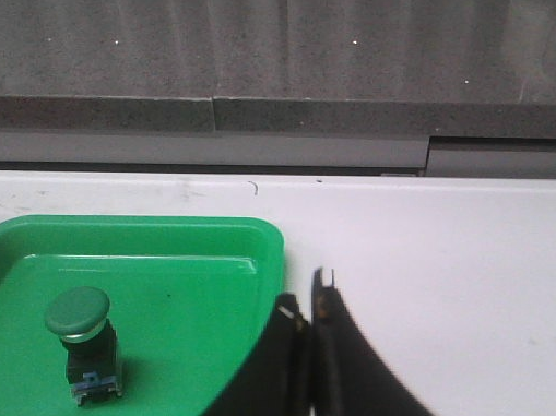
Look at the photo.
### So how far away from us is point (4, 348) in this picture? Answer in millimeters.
411 millimeters

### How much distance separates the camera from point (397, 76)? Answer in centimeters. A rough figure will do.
57 centimeters

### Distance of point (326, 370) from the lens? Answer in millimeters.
84 millimeters

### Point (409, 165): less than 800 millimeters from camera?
Yes

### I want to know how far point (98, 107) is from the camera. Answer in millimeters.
552 millimeters

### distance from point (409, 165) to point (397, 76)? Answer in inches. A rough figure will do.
4 inches

